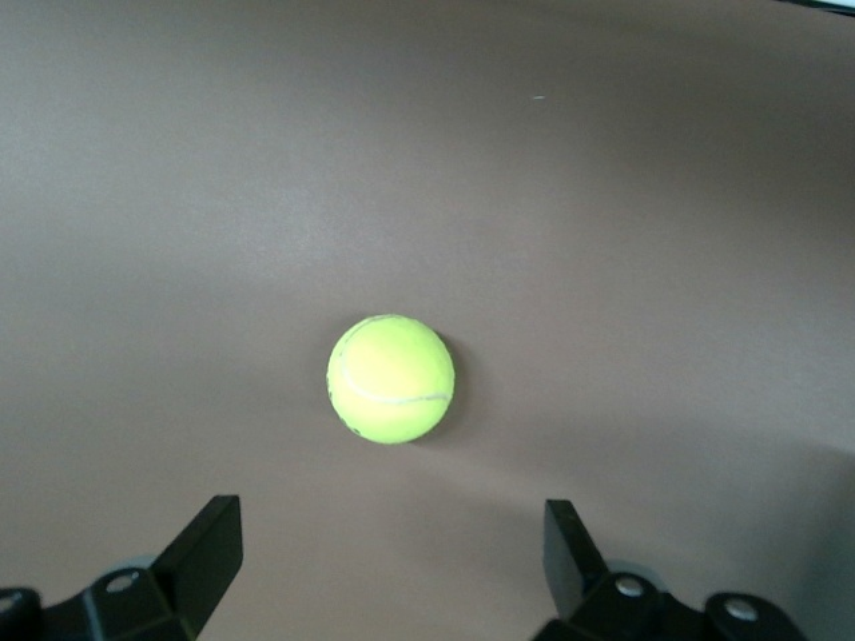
Determine the axial distance between the fingertips and the tennis ball. Answer in a sentence. -> Depth-wise, along the approach, the tennis ball lies in front of the fingers by 9 centimeters.
For the hand to aim right at the tennis ball, up or down according to its camera? Answer in a sentence. -> To point straight at the tennis ball, the robot's hand shifts in its camera picture up.
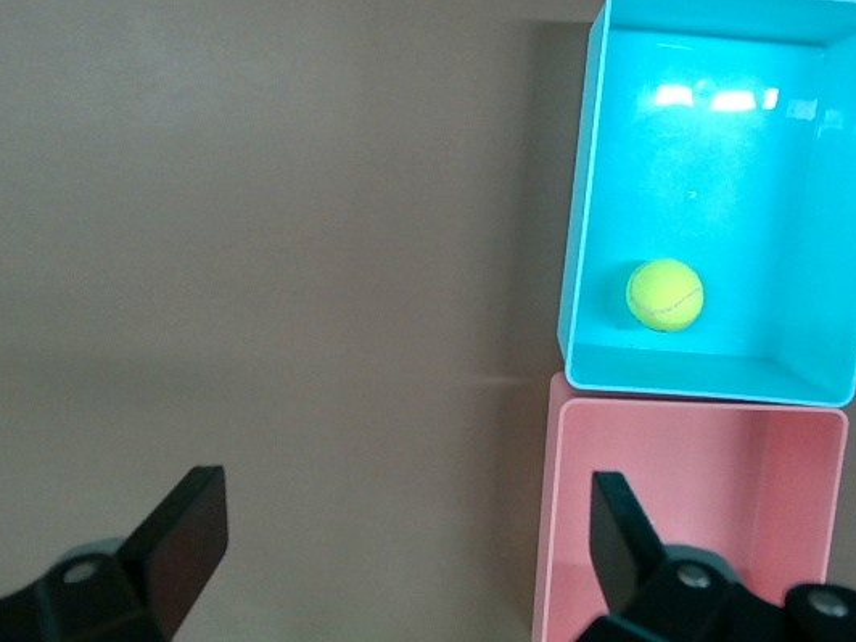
Determine the axial distance between the fingertips and the tennis ball. Answer in a sentence. -> Depth-wise, along the approach, the tennis ball lies in front of the fingers by 38 centimeters.
